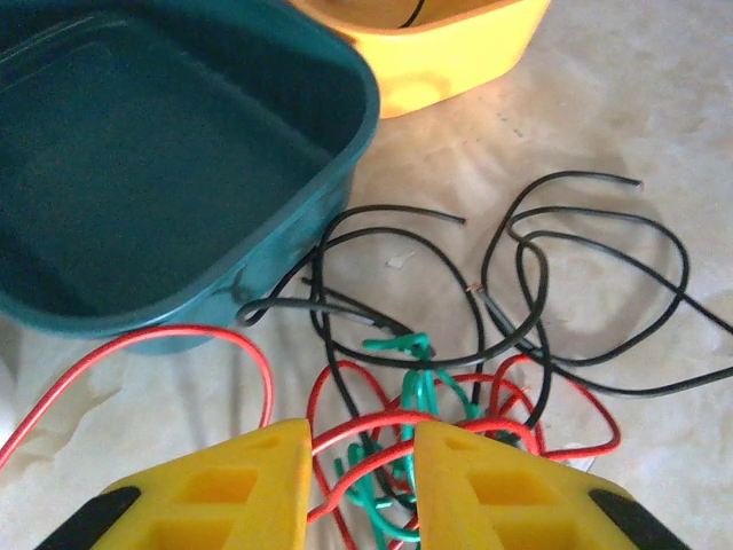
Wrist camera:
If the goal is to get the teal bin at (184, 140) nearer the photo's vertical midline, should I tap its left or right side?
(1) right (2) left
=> 2
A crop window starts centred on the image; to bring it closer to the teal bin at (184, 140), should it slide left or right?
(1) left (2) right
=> 1
